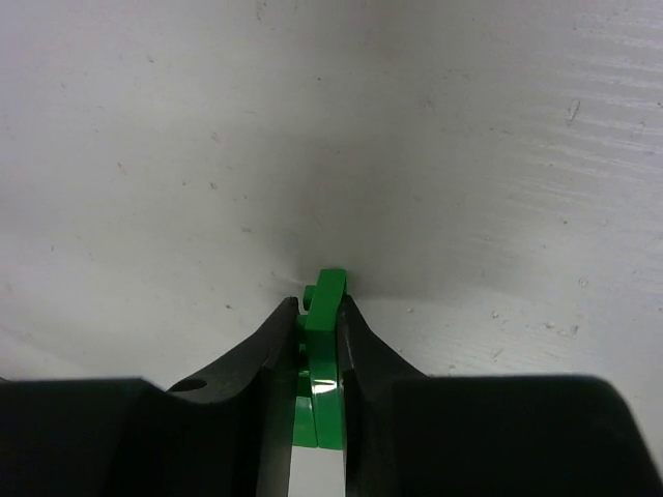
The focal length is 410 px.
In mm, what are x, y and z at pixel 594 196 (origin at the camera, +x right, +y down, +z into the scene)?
(66, -14, 102)

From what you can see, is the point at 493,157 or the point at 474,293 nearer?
the point at 493,157

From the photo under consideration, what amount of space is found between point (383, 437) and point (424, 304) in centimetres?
10.8

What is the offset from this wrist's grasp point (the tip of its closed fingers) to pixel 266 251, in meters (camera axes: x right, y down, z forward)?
(-0.020, -0.019, 0.008)

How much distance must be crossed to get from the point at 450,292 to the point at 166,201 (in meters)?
0.114

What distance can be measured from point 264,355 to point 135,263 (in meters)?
0.134

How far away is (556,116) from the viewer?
0.312ft

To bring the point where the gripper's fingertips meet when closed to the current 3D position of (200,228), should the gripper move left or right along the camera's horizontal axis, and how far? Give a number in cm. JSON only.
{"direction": "left", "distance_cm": 4.8}

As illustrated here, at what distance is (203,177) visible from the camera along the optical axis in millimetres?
148

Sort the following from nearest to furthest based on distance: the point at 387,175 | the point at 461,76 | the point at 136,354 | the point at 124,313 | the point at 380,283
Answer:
1. the point at 461,76
2. the point at 387,175
3. the point at 380,283
4. the point at 124,313
5. the point at 136,354

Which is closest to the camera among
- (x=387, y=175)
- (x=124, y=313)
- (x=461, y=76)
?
(x=461, y=76)

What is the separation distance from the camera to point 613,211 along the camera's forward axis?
0.103 metres

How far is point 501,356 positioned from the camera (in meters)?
0.144

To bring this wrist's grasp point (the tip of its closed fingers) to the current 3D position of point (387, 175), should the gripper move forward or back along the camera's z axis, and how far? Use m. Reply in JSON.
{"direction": "back", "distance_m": 0.029}

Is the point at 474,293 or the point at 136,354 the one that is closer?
the point at 474,293

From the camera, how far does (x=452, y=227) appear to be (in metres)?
0.122

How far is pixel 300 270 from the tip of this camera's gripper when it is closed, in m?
0.016

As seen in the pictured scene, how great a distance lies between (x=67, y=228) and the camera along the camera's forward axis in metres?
0.201

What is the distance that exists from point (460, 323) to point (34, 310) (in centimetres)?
28.1

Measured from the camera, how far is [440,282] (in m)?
0.135

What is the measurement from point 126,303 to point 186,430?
0.668ft

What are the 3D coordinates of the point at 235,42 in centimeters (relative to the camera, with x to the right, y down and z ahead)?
(-2.7, -5.9, 11.4)

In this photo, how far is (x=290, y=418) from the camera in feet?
0.353

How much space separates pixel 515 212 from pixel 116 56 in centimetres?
13.3

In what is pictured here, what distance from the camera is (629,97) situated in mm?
88

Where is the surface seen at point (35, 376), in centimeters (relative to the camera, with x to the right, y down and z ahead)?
(-26.5, 11.1, 36.1)

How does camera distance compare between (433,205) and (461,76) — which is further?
(433,205)
